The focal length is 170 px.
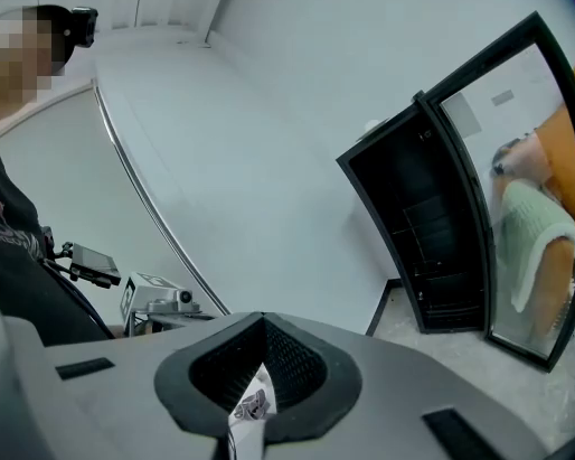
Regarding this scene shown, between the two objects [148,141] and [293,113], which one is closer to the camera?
[148,141]

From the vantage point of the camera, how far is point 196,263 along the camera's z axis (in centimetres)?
58.1

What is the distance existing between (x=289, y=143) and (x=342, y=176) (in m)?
0.428

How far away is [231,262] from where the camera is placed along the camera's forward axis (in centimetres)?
66.1

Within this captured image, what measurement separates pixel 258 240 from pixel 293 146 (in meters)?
0.725

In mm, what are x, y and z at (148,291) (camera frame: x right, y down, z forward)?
(-153, 70, 143)

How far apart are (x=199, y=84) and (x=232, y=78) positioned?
31.7cm

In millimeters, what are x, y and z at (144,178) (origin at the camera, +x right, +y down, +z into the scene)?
(-578, -217, 531)

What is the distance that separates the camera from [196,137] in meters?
0.717

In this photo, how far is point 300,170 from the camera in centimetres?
105.2

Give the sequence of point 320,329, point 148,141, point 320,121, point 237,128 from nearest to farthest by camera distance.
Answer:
point 320,329 → point 148,141 → point 237,128 → point 320,121

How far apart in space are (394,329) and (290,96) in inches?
67.83

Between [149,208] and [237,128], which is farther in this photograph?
[237,128]

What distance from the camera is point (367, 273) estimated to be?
3.688 ft

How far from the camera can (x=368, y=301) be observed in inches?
41.94

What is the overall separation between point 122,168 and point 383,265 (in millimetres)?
1815

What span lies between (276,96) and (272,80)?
144mm

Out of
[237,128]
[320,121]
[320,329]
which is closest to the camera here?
[320,329]

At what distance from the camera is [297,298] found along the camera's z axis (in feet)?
2.589

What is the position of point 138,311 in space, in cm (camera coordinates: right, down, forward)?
(-16.4, 9.3, 13.3)

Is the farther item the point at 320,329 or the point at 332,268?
the point at 332,268

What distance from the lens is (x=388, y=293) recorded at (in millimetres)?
1176

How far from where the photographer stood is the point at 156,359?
0.043 metres
